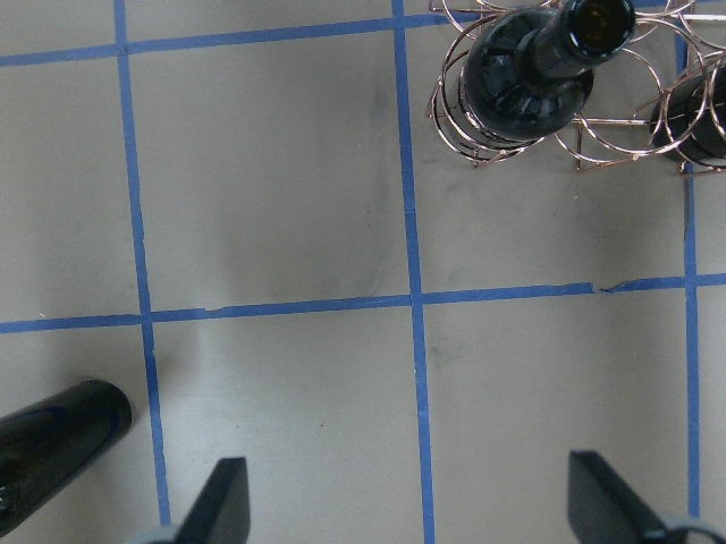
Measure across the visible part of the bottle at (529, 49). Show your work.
Real span ~ 6.6 cm
Opposite edges: (490, 23), (590, 90)
Apparent span = sqrt((590 - 490)**2 + (90 - 23)**2) = 120 px
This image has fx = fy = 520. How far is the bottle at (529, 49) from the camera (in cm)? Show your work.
Depth = focal length * real span / apparent span = 520 * 6.6 / 120 = 28.6 cm
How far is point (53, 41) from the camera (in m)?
0.460
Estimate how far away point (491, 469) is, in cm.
47.3
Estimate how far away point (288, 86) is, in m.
0.454
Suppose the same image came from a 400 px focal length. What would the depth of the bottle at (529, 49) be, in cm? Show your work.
Depth = focal length * real span / apparent span = 400 * 6.6 / 120 = 22.0 cm
